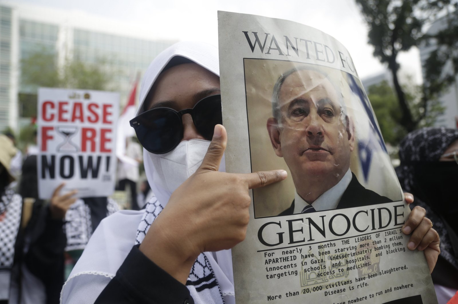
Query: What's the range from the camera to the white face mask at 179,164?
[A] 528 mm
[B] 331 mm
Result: [A]
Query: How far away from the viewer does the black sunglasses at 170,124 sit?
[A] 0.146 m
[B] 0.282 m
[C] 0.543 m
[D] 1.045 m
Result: [C]
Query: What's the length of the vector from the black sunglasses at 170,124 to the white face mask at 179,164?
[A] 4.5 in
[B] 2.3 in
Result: [B]
